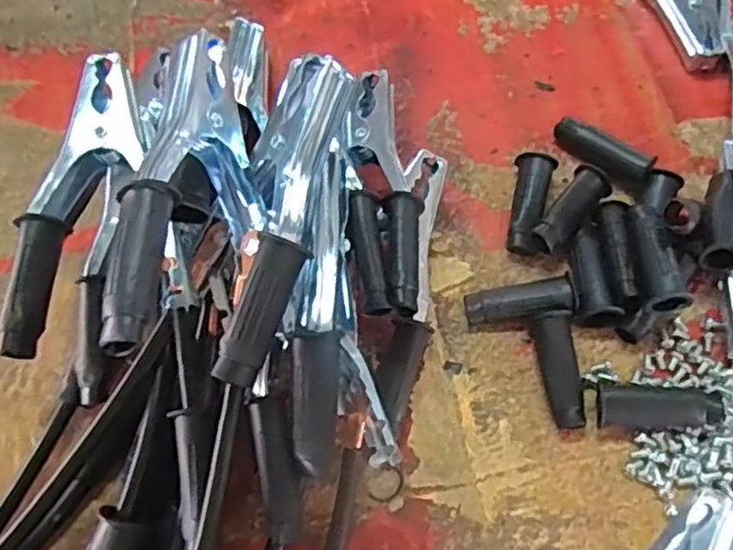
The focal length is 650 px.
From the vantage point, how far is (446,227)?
393mm

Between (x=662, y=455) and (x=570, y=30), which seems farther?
(x=570, y=30)

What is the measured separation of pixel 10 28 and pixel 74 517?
1.122 ft

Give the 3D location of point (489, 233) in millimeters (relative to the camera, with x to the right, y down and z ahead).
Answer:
(75, -25, 389)

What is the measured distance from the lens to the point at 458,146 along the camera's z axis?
41.5 cm

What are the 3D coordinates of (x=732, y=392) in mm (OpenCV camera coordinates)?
(197, 63, 339)

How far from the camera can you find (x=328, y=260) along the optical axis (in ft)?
0.970

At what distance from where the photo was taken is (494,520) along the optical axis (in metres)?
0.328

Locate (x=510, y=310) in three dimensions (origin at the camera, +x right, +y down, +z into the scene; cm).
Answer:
(8.0, 1.9, 35.5)

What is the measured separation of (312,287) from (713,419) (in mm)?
211

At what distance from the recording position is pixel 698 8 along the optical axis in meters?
0.431

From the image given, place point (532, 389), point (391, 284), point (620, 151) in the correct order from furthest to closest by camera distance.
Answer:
point (620, 151)
point (532, 389)
point (391, 284)

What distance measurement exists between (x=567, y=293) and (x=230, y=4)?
1.035 feet

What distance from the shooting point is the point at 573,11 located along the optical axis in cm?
45.5

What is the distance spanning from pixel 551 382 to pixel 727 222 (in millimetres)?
134

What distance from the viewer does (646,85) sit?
42.8cm

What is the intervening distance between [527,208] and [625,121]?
10.5 centimetres

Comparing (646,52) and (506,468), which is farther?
(646,52)

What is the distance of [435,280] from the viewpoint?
37.8 cm

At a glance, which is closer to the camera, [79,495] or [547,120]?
[79,495]

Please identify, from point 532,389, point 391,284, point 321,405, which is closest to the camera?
point 321,405

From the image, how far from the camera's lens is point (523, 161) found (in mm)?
391

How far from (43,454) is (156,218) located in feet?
0.573
